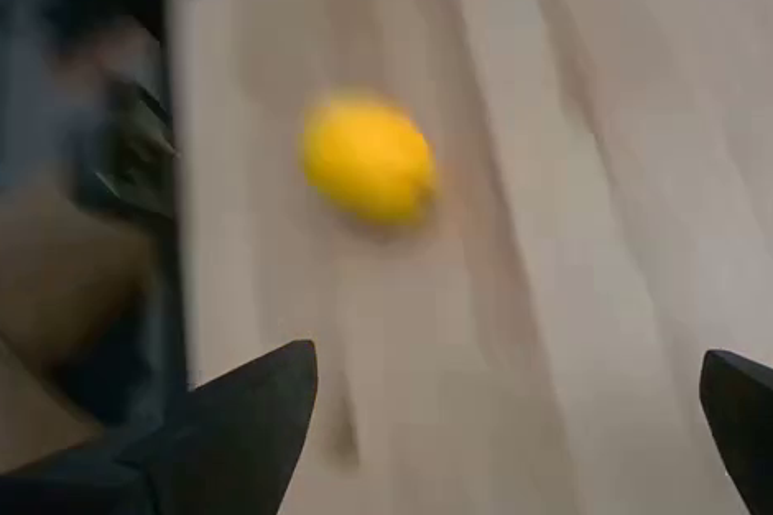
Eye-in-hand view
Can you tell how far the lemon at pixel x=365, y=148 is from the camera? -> 22 centimeters
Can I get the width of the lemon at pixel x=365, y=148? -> 6 centimeters
